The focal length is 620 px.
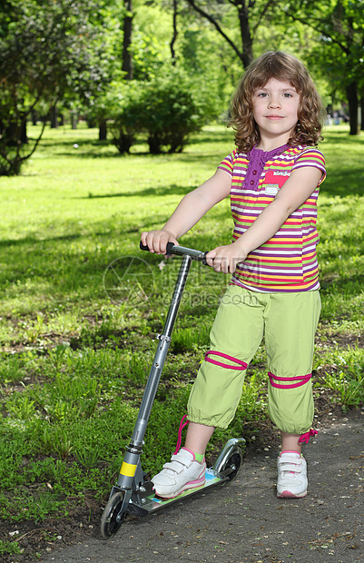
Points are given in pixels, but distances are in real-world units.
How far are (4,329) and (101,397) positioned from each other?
150 cm

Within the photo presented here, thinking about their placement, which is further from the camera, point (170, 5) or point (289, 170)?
point (170, 5)

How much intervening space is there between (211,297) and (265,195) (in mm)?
2808

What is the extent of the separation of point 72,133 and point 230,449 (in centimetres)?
3650

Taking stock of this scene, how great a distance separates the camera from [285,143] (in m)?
2.66

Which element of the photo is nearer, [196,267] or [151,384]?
[151,384]

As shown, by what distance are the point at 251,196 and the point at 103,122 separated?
63.2ft

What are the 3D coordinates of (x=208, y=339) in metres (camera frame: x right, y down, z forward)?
(0.18, 0.40, 4.35)

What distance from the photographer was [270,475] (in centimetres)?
285

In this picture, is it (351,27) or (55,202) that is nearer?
(55,202)

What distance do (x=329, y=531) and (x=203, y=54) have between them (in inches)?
2073

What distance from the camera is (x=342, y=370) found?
3859 millimetres

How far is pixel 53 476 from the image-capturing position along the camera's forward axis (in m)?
2.77

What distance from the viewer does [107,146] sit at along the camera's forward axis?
2497cm

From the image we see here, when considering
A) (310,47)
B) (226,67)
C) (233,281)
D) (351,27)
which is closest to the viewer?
(233,281)

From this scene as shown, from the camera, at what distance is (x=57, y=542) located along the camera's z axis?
7.77ft

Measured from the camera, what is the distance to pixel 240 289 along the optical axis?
2656 mm

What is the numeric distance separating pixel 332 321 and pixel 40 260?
11.0ft

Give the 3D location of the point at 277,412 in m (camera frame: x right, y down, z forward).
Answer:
(0.41, 0.56, 2.66)

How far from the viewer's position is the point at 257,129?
9.09 feet

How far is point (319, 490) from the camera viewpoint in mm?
2689

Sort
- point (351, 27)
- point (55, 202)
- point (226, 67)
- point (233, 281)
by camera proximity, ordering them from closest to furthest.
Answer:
point (233, 281) < point (55, 202) < point (351, 27) < point (226, 67)

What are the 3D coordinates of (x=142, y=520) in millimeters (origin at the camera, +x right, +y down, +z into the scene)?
(-160, 960, 2508)
